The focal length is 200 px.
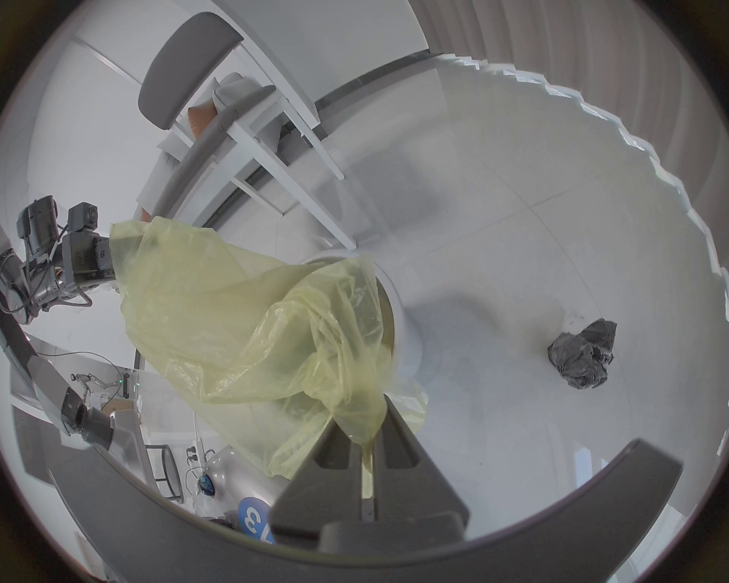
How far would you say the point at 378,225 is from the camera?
1.831 ft

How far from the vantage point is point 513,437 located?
25.2 cm

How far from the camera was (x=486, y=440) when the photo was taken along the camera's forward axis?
27.4cm

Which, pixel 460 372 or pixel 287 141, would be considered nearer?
pixel 460 372

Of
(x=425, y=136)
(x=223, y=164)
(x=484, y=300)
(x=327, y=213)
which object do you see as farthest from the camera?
(x=425, y=136)

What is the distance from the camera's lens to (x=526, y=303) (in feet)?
1.054

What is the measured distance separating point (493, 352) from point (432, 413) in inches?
6.59

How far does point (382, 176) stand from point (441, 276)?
1.443ft

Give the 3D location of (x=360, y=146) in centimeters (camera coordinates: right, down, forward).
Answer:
(-2.1, -67.1, 77.7)

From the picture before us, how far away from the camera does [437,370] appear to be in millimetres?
365

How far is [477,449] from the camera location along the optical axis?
0.898ft

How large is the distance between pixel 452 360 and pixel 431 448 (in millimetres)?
183

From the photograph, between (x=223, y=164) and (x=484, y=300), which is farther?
(x=484, y=300)

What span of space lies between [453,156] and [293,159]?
100.9cm

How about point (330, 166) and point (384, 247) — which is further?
point (330, 166)

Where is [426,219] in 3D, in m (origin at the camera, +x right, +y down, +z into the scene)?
(0.164, -0.191, 0.490)

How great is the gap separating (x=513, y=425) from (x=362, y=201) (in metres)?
0.717

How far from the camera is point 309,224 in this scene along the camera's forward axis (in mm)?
723

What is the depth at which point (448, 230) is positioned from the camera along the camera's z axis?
1.478 ft

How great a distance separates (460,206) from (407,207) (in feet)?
0.492

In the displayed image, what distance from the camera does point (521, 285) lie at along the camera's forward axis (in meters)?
0.335

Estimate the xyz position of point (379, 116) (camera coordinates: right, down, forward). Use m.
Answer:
(0.077, -0.937, 0.827)

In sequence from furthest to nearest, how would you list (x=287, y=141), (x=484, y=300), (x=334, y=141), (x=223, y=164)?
1. (x=287, y=141)
2. (x=334, y=141)
3. (x=484, y=300)
4. (x=223, y=164)
